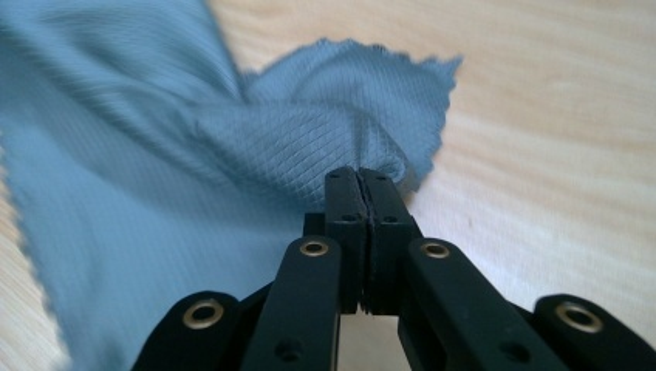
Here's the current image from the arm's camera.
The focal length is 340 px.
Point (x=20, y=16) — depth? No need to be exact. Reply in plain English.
Close to 186 mm.

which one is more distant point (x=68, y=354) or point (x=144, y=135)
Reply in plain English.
I think point (x=144, y=135).

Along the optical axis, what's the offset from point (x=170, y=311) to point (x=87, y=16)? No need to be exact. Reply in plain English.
It's 130 mm farther away.

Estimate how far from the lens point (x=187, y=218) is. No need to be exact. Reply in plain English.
It's 122 mm away.

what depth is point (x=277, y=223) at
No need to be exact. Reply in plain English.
Approximately 123 mm.

